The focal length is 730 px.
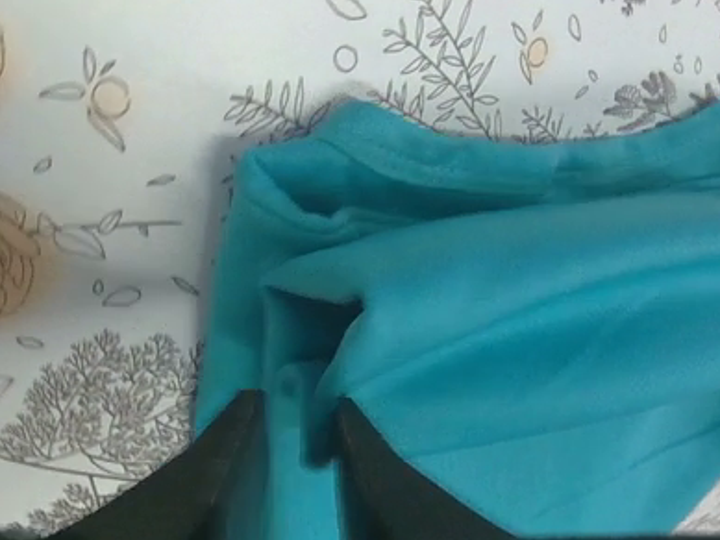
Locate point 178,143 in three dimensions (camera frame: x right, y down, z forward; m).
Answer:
(-0.039, -0.027, 0.153)

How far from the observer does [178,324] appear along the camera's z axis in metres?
0.171

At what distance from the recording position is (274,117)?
0.165m

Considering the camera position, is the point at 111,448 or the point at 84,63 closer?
the point at 84,63

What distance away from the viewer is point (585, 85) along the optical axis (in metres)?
0.220

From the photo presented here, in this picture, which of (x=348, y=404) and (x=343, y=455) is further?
(x=348, y=404)

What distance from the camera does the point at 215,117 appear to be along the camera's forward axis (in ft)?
0.512

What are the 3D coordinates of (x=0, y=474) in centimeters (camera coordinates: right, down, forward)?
(-8.3, 4.7, 15.8)

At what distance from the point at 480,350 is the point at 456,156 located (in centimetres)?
5.0

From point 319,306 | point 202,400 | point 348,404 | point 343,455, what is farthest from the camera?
point 202,400

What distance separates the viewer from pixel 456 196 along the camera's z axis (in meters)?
0.189

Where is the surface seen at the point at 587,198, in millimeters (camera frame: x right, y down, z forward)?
(67, -21, 223)

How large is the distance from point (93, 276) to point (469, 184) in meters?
0.096

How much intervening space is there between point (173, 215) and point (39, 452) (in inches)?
2.53

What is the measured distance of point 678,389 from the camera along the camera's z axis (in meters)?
0.206

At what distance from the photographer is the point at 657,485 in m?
0.290

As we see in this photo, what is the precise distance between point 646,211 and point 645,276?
1.7 cm

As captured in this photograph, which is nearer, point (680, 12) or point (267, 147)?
point (267, 147)

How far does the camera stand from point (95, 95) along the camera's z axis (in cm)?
14.0

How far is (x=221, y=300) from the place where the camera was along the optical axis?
17.0 centimetres

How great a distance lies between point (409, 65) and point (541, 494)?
0.503 feet

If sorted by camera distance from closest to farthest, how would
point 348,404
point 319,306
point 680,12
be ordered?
point 348,404, point 319,306, point 680,12

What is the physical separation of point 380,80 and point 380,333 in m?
0.064
